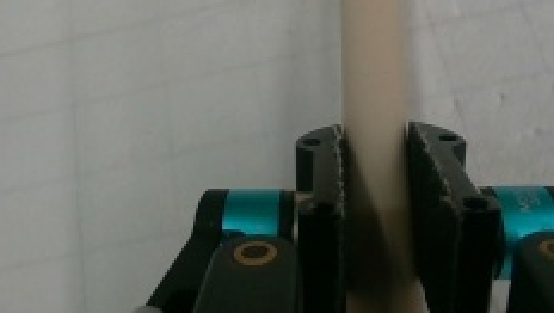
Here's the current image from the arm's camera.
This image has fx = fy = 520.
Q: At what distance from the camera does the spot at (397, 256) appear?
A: 9.0 cm.
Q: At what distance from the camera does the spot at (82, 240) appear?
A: 12.8 cm.
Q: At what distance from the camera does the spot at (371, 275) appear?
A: 8.9 cm.
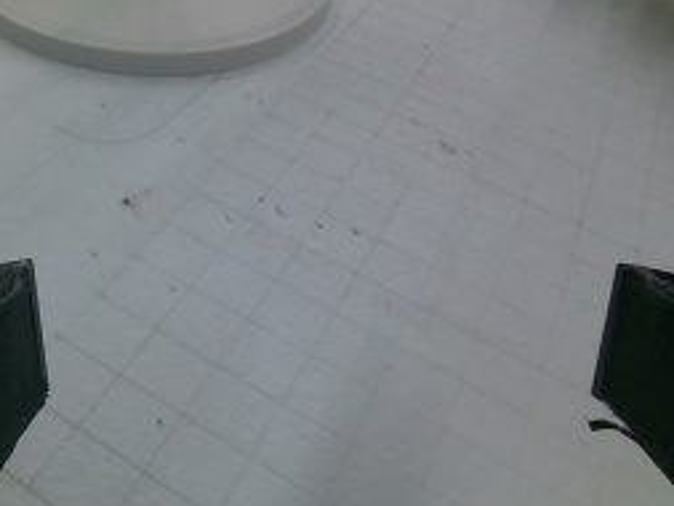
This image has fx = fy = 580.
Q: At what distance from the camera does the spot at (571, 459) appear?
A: 19.0 cm.
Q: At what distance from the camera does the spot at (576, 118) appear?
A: 31.4 cm.
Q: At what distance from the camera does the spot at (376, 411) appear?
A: 18.4 cm.
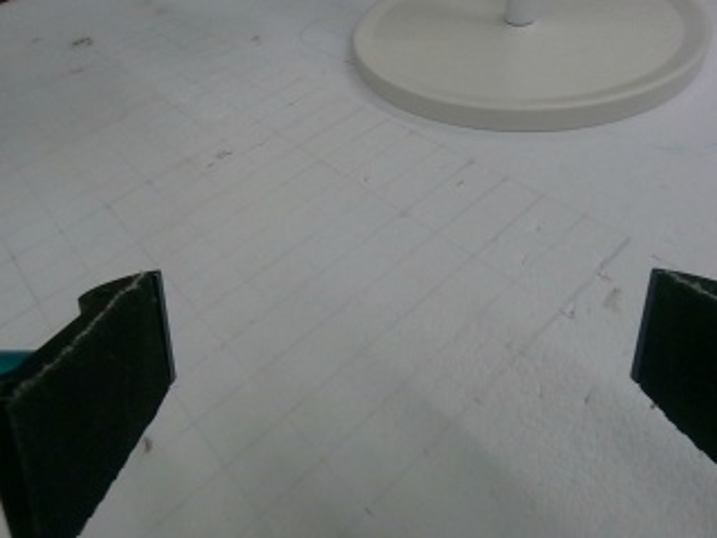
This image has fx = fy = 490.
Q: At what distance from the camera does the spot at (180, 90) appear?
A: 31.8 cm.
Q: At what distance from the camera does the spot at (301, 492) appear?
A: 14.1 cm.
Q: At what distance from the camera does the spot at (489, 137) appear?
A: 24.4 cm.
